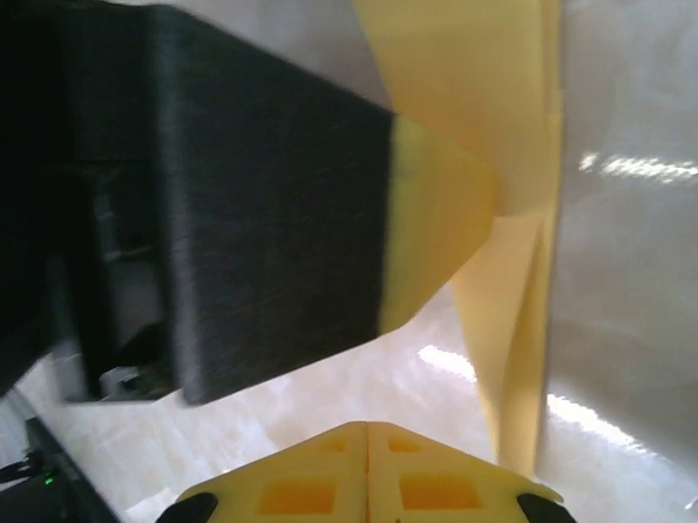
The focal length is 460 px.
### How much should the hand move in the plane normal to the approach direction to point right at the part-folded yellow paper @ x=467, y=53? Reply in plain English.
Just 22 mm to the right and 71 mm up.

### how much further forward from fingertips to the part-folded yellow paper
Reply in plain English.
47 mm more.

